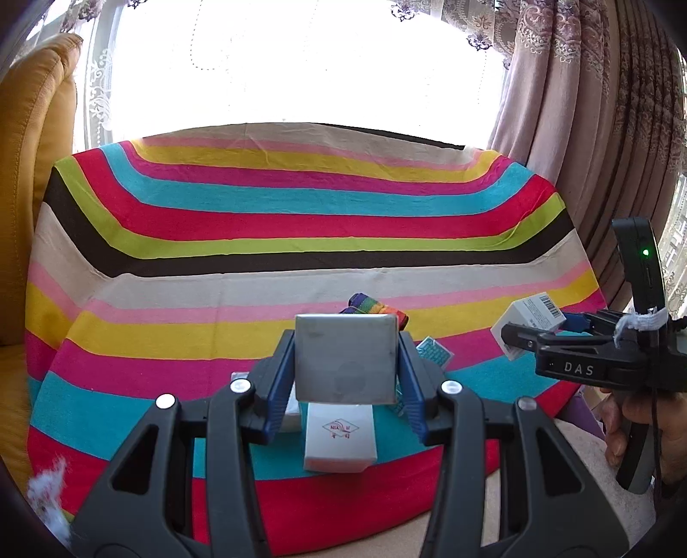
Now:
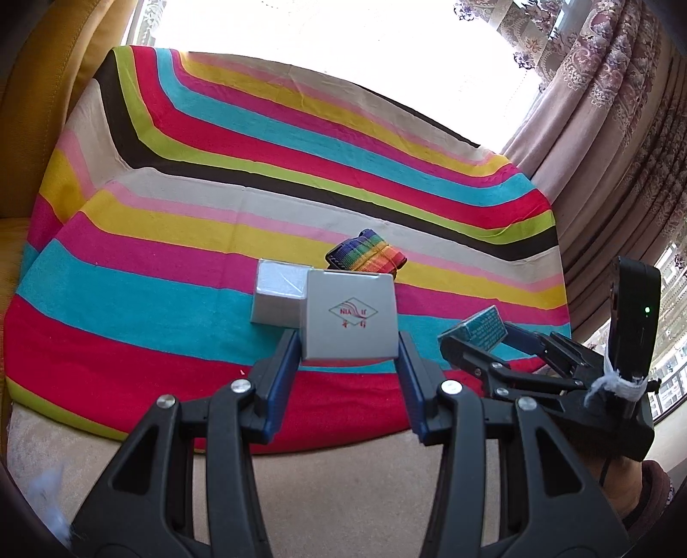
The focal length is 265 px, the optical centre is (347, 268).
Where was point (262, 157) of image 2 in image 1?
[238, 232]
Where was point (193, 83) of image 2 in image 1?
[153, 170]
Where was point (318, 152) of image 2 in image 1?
[296, 209]
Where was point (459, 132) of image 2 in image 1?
[439, 140]
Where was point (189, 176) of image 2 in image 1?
[166, 275]
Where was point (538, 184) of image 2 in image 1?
[535, 168]
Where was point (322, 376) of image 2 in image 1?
[330, 478]
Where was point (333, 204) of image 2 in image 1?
[320, 267]
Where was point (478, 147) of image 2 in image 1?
[463, 149]
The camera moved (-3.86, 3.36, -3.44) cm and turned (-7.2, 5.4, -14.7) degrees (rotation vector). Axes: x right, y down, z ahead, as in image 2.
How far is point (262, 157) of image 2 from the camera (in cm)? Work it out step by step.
In image 1: (238, 232)
Lens distortion: too large to triangulate
Depth ≈ 37.9 cm
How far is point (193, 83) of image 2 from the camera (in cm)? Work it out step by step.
In image 1: (153, 170)
Lens distortion: too large to triangulate
Depth ≈ 33.2 cm
